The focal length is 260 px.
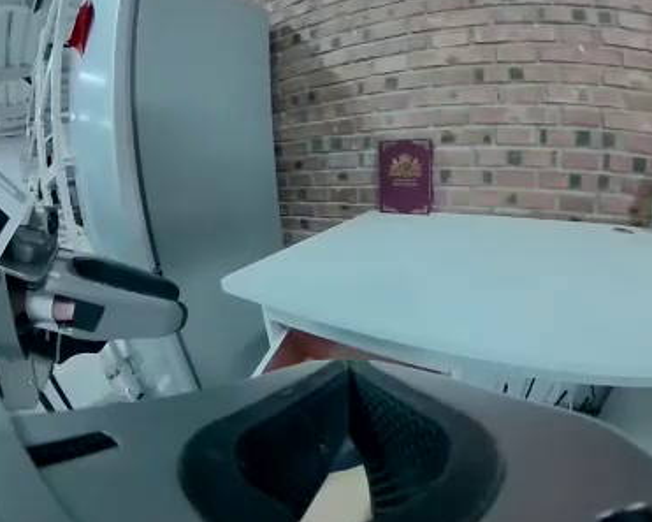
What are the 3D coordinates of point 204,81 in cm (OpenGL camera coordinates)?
(-35.4, 49.5, -62.1)

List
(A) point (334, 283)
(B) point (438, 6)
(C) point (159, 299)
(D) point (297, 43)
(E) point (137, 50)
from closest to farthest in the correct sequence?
(C) point (159, 299) < (A) point (334, 283) < (E) point (137, 50) < (B) point (438, 6) < (D) point (297, 43)

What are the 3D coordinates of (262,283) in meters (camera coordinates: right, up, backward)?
(-0.094, -0.034, -0.392)

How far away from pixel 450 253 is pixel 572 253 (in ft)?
0.776

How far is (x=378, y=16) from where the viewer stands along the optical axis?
61.9 cm

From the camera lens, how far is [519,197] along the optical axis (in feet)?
2.024

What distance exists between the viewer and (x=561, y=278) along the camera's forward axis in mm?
303

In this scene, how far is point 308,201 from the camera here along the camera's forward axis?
0.996m

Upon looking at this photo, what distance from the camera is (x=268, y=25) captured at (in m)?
0.745

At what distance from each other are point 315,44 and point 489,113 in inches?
25.08

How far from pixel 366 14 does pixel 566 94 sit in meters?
0.654

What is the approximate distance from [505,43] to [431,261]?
665mm

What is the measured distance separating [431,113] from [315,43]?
0.496 meters

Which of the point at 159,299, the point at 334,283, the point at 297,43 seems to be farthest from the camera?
the point at 297,43

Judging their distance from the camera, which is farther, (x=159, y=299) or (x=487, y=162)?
(x=487, y=162)

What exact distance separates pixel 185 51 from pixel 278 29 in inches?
18.43

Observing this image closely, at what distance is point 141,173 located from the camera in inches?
21.58

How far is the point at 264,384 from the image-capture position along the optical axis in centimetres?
9.0

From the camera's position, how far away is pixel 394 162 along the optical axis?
72.9 cm

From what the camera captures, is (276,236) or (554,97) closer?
(554,97)

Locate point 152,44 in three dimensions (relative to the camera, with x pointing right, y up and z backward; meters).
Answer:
(-0.441, 0.509, -0.465)

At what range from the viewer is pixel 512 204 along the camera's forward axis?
63.4 centimetres

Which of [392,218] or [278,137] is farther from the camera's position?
[278,137]
